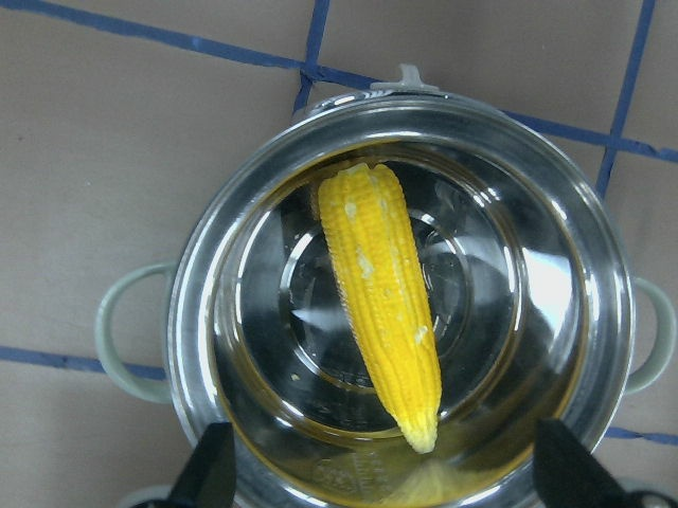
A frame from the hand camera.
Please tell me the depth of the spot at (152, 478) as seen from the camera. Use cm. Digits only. 38.2
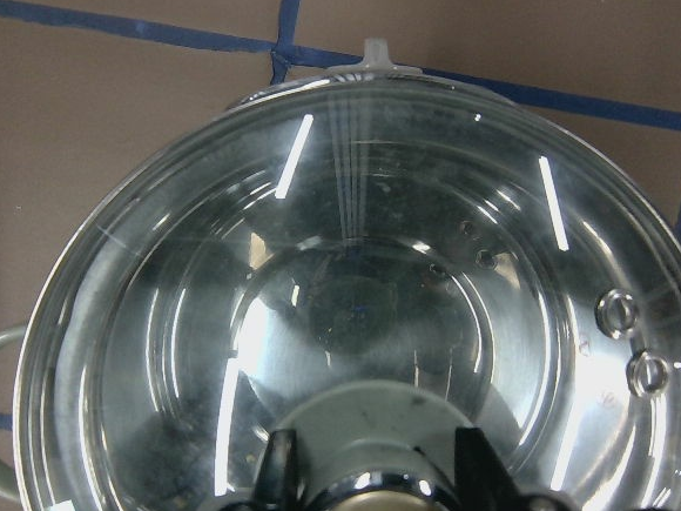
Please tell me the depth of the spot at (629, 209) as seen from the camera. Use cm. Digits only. 17.8
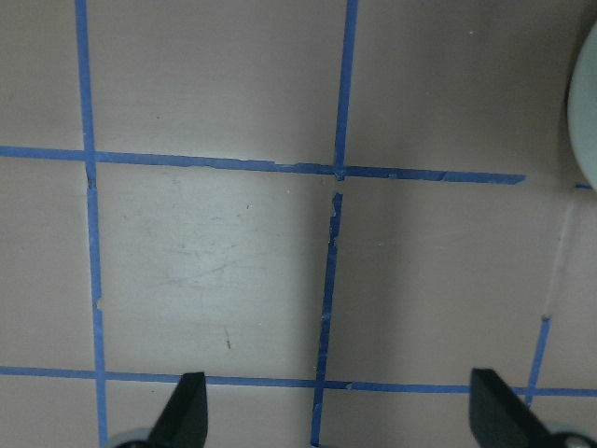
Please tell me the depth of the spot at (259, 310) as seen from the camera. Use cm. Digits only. 45.6
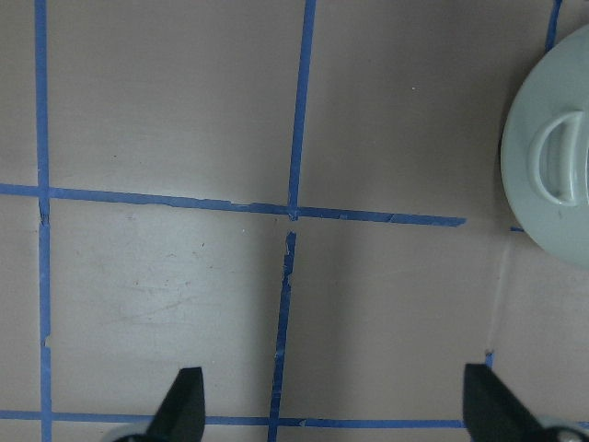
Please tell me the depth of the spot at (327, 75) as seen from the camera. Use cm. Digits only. 41.1
